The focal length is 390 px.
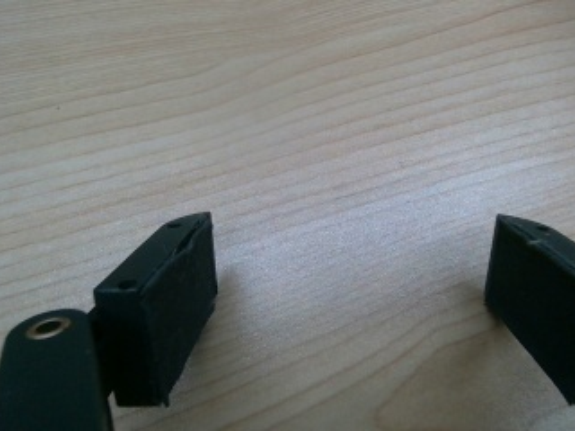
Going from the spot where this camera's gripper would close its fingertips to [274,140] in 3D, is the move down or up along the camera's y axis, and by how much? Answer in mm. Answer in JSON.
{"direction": "up", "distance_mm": 33}

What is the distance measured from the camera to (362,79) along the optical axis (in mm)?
144

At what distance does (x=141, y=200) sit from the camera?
0.124 m

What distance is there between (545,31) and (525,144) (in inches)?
2.54

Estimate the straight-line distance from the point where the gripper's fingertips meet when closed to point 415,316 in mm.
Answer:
28

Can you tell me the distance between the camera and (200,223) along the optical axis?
3.46 inches

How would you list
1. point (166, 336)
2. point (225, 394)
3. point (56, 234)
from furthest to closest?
point (56, 234)
point (225, 394)
point (166, 336)

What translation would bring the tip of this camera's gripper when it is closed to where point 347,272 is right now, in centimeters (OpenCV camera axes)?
(-0.1, 0.8, -0.4)

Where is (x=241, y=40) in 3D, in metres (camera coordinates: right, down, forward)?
(-0.018, -0.070, 0.158)

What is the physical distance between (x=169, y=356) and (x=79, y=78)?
0.409 ft

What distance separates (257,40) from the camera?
158 millimetres

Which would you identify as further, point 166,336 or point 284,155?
point 284,155

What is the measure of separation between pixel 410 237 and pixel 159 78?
109mm

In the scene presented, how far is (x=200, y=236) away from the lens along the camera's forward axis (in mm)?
85

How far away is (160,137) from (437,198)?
0.093 m

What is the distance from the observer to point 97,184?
0.128 m

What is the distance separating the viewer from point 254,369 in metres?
0.098

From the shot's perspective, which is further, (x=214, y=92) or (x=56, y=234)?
(x=214, y=92)

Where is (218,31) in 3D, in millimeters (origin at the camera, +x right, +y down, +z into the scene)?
(-28, -75, 162)

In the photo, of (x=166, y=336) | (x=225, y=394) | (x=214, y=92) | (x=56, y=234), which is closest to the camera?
(x=166, y=336)

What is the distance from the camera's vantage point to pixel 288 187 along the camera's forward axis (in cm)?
12.3

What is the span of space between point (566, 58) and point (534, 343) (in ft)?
0.427

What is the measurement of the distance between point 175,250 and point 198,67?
0.098 meters

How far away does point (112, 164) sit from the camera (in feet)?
0.430

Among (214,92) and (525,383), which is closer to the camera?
(525,383)

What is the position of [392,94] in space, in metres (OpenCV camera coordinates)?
(0.039, -0.044, 0.140)

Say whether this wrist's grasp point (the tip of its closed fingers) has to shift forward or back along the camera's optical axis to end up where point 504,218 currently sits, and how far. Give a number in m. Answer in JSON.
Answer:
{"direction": "back", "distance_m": 0.030}
